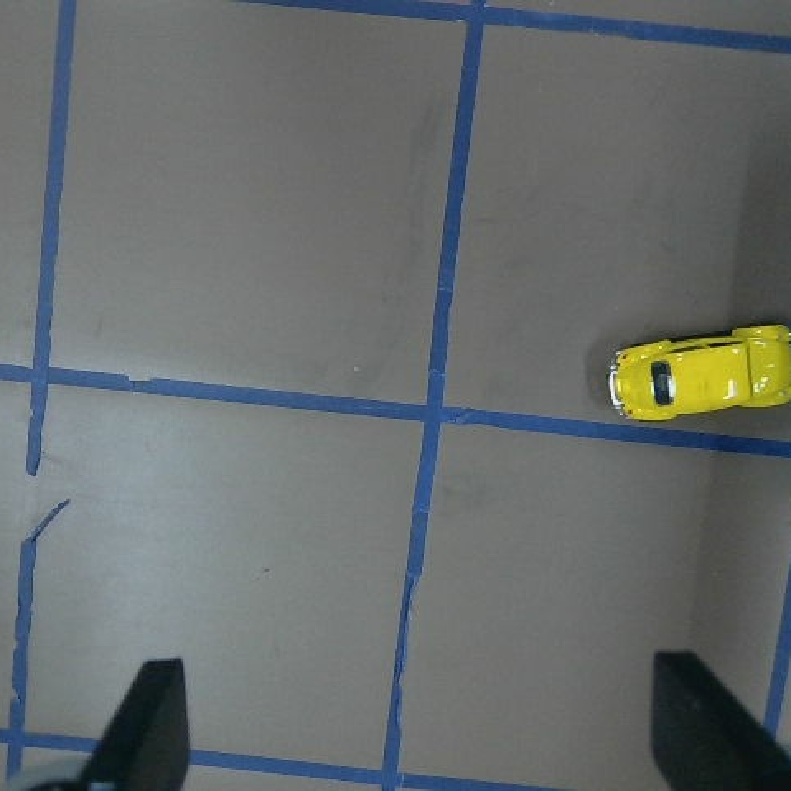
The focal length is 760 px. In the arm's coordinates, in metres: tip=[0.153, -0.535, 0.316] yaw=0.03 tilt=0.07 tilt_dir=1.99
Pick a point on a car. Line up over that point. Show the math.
Car: at (659, 379)
Spot straight below the gripper: (393, 473)
Gap right in the picture ≈ 0.156 m
Gap up in the picture ≈ 0.057 m
Picture right, in the arm's axes = (cos(yaw), sin(yaw)) = (cos(0.03), sin(0.03)) = (1.000, 0.030)
Picture up, in the arm's axes = (-sin(yaw), cos(yaw)) = (-0.030, 1.000)
Move = gap right * picture right + gap up * picture up = 0.156 * (1.000, 0.030) + 0.057 * (-0.030, 1.000) = (0.154, 0.062) m
Target = tip + move = (0.153, -0.535) + (0.154, 0.062) = (0.307, -0.473) m
Distance to move = sqrt(0.154^2 + 0.062^2) = 0.166 m
Already lined up (within 0.02 m)? 0.166 >= 0.02, so no
